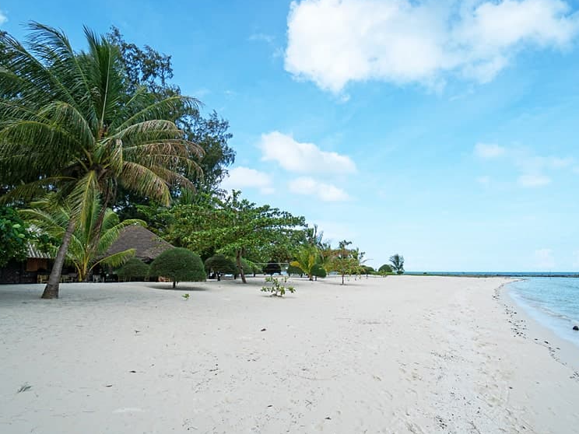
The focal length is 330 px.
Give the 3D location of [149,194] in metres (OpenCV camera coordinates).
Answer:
(-3.96, -0.63, 9.36)

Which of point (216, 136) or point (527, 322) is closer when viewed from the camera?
point (527, 322)

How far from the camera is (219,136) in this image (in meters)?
28.6

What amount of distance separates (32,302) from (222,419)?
7.31 meters

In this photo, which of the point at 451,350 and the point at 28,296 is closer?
the point at 451,350

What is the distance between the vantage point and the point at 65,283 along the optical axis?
45.1 feet

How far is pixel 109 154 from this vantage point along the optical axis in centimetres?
886

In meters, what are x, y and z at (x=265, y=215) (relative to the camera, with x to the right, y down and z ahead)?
(-1.15, -0.06, 15.78)

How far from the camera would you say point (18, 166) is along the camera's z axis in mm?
8418

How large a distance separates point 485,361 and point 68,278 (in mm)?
17797

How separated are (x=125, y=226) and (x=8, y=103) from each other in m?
12.0

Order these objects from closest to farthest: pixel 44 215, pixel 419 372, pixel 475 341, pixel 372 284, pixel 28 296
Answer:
pixel 419 372 → pixel 475 341 → pixel 28 296 → pixel 44 215 → pixel 372 284

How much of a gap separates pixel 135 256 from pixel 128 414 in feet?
54.0

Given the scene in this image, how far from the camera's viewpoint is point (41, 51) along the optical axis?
332 inches

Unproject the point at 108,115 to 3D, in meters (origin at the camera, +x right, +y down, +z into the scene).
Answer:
(-5.16, -2.89, 9.38)

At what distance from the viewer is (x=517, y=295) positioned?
75.6 feet

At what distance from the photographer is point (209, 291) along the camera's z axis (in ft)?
40.8

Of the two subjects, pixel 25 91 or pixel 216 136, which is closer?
pixel 25 91

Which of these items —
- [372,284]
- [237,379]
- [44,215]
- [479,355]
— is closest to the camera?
[237,379]

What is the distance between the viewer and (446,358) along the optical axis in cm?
492

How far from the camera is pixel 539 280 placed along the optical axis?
65.0 m

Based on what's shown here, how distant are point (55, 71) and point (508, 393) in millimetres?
11526

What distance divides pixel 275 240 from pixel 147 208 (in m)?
11.5
